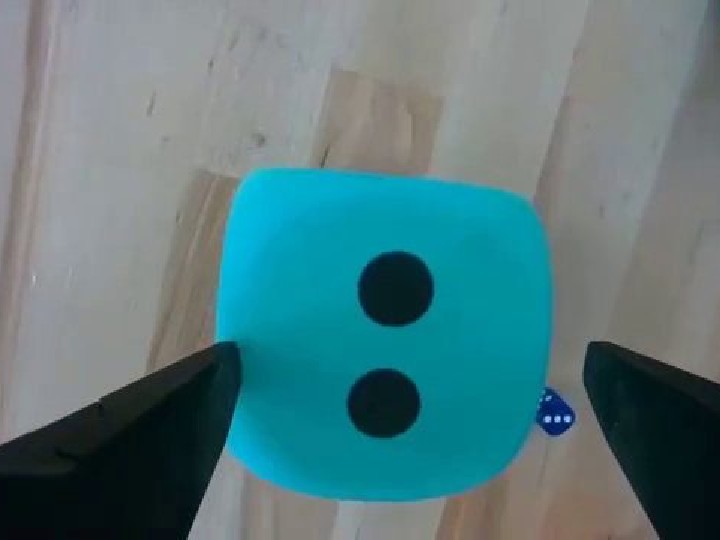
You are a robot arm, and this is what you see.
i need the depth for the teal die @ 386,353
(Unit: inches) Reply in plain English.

The distance between the lens and the teal die @ 386,353 is 4.3 inches.

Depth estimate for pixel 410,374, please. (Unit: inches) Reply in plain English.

The distance between the lens and pixel 410,374 is 4.3 inches.

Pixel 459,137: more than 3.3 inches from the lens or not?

Yes

